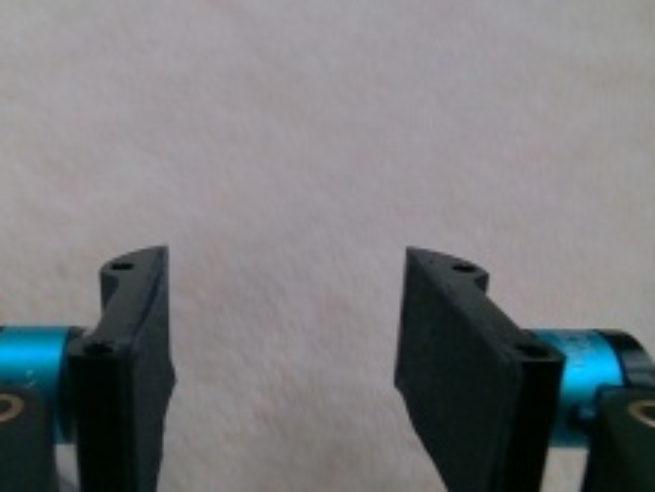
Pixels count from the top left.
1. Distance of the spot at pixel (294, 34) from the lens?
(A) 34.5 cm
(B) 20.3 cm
B
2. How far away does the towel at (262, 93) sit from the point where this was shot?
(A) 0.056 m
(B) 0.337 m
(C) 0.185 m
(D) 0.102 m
C
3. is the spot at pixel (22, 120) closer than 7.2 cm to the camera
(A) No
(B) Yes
A
